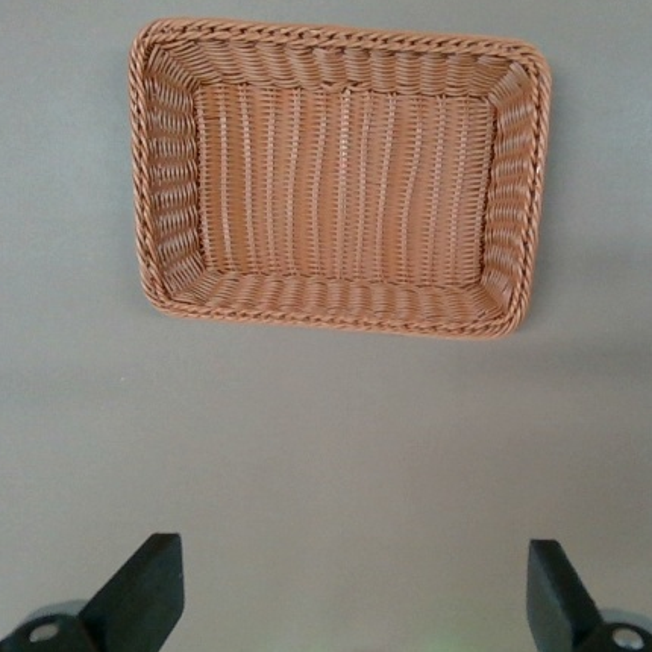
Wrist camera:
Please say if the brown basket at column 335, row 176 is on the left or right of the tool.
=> left
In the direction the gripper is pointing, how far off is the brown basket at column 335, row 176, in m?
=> 0.402
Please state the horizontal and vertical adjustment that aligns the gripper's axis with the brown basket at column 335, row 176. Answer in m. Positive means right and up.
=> -0.044, 0.189
